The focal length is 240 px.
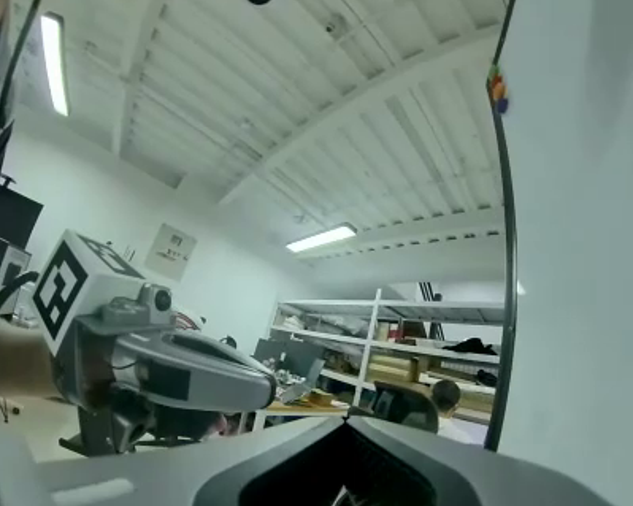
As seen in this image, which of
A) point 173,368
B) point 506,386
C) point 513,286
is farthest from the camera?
point 513,286

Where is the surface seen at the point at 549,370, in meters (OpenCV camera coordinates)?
(0.167, 0.078, 0.111)

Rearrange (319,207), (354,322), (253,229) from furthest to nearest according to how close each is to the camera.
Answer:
(354,322), (253,229), (319,207)

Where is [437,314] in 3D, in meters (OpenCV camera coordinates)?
(1.158, 0.571, 2.070)

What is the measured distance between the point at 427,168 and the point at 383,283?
178.1cm

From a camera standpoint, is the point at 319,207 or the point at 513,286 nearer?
the point at 513,286

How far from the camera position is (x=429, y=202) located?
2.263 metres

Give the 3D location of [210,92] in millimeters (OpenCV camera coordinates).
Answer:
(-903, -1365, 1846)

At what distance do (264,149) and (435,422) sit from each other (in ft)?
8.244

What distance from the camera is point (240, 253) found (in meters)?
3.285

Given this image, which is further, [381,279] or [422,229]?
[381,279]

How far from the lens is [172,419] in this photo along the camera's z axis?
0.459 ft

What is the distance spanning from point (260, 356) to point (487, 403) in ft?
8.268

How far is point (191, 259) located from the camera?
2811 millimetres

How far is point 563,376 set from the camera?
9.5cm

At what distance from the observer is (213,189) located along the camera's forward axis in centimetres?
315.3

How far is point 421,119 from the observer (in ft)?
5.104

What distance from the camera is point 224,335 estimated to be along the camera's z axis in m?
2.918

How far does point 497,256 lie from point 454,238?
0.561 m

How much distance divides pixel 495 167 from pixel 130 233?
11.960 ft

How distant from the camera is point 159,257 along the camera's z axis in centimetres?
257.3

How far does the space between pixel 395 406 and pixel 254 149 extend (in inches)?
97.49

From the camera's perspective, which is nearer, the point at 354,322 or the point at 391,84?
the point at 391,84
